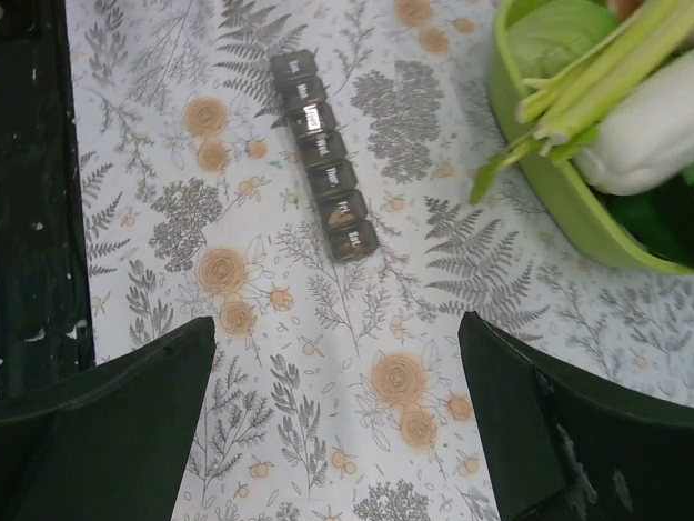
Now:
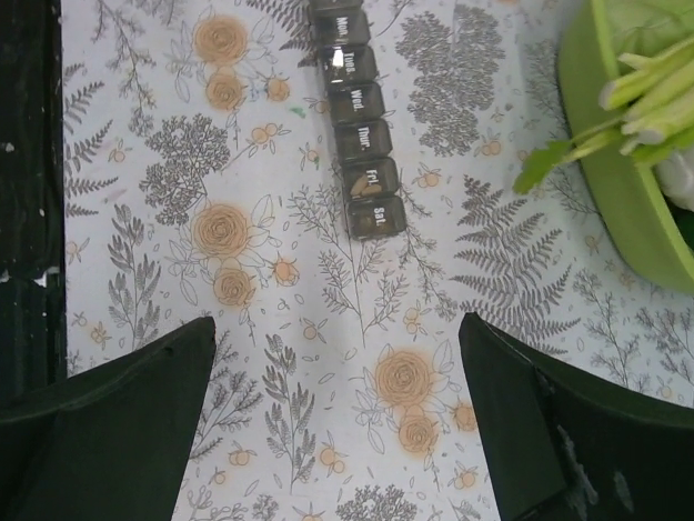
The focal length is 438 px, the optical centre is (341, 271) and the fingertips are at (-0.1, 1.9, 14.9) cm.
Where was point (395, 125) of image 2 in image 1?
[358, 163]
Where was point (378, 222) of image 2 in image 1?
[353, 244]
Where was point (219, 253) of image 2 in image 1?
[222, 290]
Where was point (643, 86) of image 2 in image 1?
[547, 101]
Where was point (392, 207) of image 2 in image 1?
[364, 230]
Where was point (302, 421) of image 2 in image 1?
[311, 429]
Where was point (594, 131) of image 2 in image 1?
[518, 142]
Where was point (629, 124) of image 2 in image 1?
[538, 131]
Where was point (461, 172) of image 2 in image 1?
[421, 194]
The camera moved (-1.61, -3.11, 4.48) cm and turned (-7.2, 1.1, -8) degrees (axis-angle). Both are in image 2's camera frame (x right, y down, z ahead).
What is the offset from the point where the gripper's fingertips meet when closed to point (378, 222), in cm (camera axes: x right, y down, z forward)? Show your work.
Same point in image 1: (353, 244)
Lens distortion: small
Corrected for the turn = (353, 244) rotated by (7.2, -1.1, 8) degrees = (352, 190)
Shift in y = 190 − 222 = -32 px
Pixels from centre = 190 − 271 = -81 px
Depth = (focal length × move down − pixels from centre × move ahead) ÷ shift = (438 × (-3.11) − (-81) × 4.48) ÷ (-32) = (-1362.18 − (-362.88)) ÷ (-32) = -999.3 ÷ (-32) = 31.2 cm
Right of the camera = (x − centre x) × depth ÷ focal length = (378 − 341) × 31.2 ÷ 438 = 2.6 cm
Down from the camera = (y − centre y) × depth ÷ focal length = (222 − 271) × 31.2 ÷ 438 = -3.5 cm
From the fingertips = (right, down, depth) − fingertips = (2.6, -3.5, 31.2) − (-0.1, 1.9, 14.9) = (2.7, -5.4, 16.3) cm
Would the fingertips close on that exact spot? no
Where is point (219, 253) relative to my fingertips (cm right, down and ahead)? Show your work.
Same point in image 1: (222, 290)
Lens distortion: small
Corrected for the turn = (222, 290) rotated by (7.2, -1.1, 8) degrees = (215, 217)
Shift in y = 217 − 253 = -36 px
Pixels from centre = 217 − 271 = -54 px
Depth = (focal length × move down − pixels from centre × move ahead) ÷ shift = (438 × (-3.11) − (-54) × 4.48) ÷ (-36) = (-1362.18 − (-241.92)) ÷ (-36) = -1120.26 ÷ (-36) = 31.1 cm
Right of the camera = (x − centre x) × depth ÷ focal length = (219 − 341) × 31.1 ÷ 438 = -8.7 cm
Down from the camera = (y − centre y) × depth ÷ focal length = (253 − 271) × 31.1 ÷ 438 = -1.3 cm
From the fingertips = (right, down, depth) − fingertips = (-8.7, -1.3, 31.1) − (-0.1, 1.9, 14.9) = (-8.6, -3.2, 16.2) cm
Would the fingertips close on that exact spot? no
